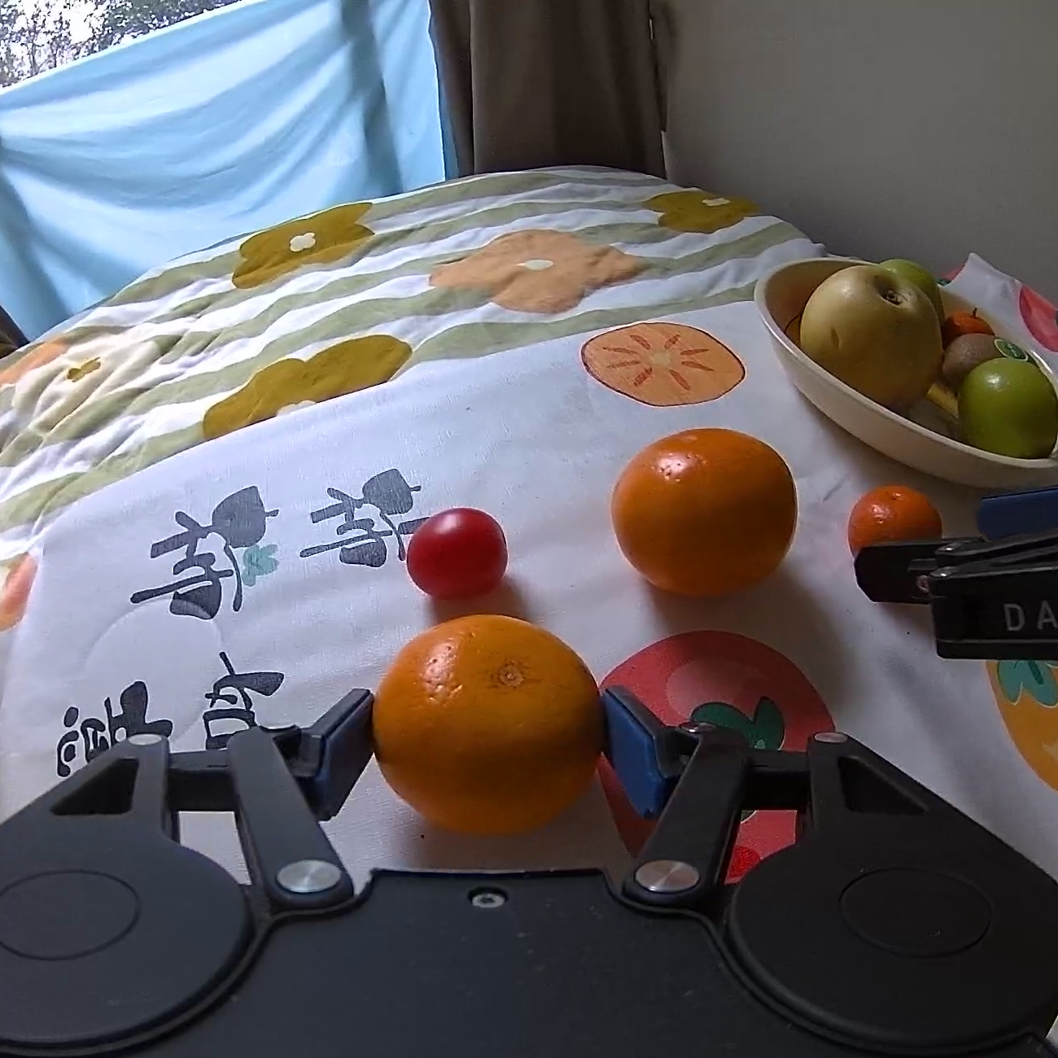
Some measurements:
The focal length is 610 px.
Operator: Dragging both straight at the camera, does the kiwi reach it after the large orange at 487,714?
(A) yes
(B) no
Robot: A
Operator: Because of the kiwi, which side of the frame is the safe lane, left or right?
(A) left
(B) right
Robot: A
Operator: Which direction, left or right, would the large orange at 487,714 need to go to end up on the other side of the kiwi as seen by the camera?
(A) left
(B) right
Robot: B
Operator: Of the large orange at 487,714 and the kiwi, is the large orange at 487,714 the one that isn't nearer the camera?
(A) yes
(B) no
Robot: B
